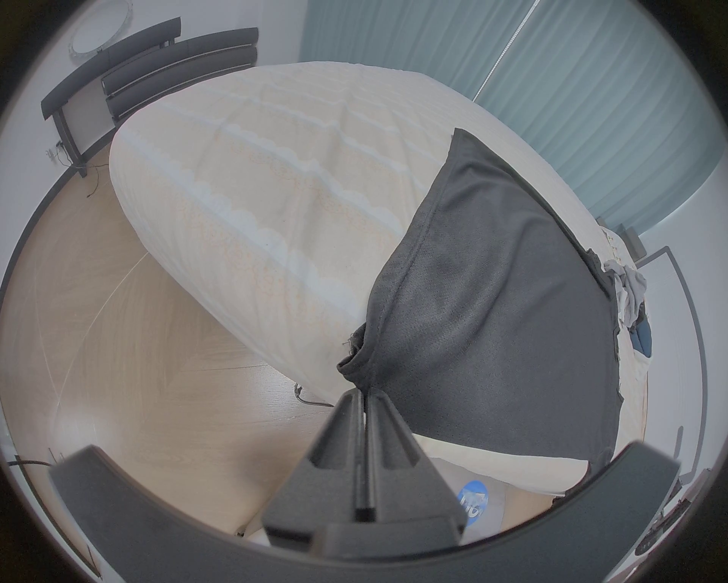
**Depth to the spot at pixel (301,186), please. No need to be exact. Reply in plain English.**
Its depth is about 14 centimetres.

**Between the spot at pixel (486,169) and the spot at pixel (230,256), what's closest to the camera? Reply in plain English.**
The spot at pixel (230,256) sits closer.

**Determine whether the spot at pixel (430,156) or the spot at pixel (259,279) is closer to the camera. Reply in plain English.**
I'd say the spot at pixel (259,279).

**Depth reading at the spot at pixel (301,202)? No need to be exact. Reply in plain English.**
It's 13 centimetres away.

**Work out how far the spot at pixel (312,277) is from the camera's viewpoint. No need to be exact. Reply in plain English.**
I'd estimate 12 centimetres.

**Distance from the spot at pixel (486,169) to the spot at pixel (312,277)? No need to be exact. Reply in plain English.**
They're about 28 centimetres apart.

